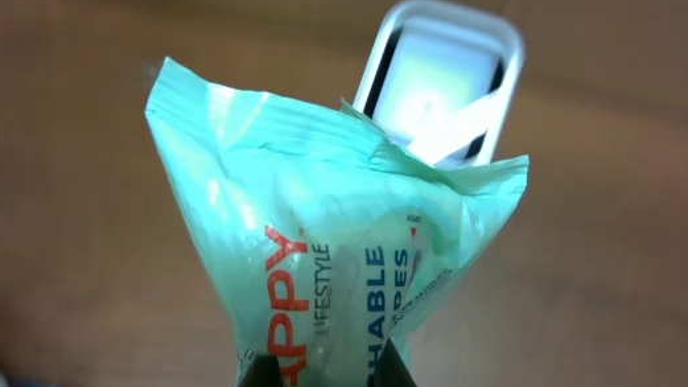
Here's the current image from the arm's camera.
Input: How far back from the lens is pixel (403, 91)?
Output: roughly 26.1cm
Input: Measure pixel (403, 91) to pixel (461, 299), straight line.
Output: roughly 14.0cm
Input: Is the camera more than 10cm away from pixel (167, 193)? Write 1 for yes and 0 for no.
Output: 1
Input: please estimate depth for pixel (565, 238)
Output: roughly 30.7cm
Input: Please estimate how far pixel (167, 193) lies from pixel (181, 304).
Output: roughly 8.3cm
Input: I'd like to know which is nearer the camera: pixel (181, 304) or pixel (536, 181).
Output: pixel (181, 304)
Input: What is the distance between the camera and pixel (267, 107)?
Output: roughly 10.4cm
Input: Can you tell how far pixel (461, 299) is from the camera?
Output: roughly 28.6cm
